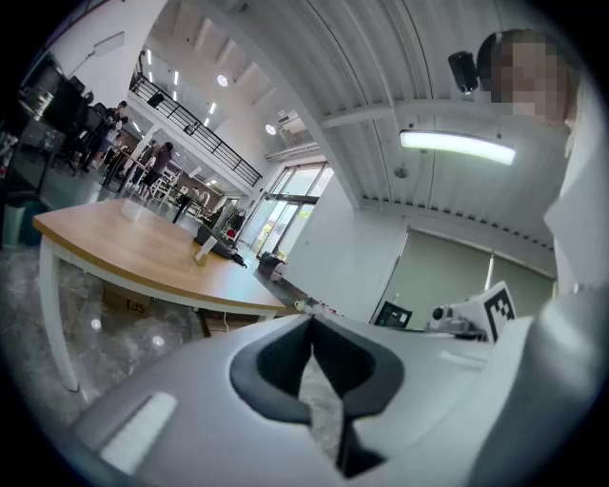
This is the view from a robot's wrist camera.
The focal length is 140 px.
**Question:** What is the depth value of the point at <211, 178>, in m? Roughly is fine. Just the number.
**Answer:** 5.40

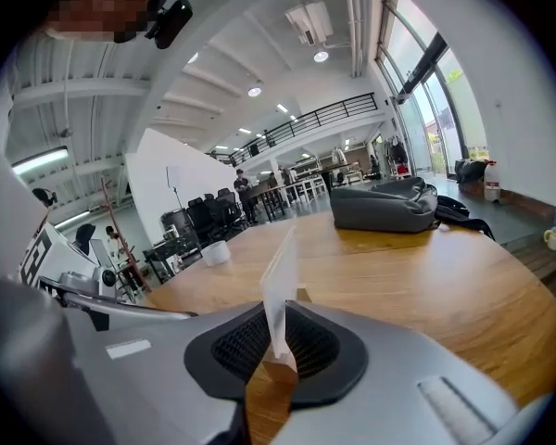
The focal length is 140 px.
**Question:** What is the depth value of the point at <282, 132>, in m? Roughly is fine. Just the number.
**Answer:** 5.50

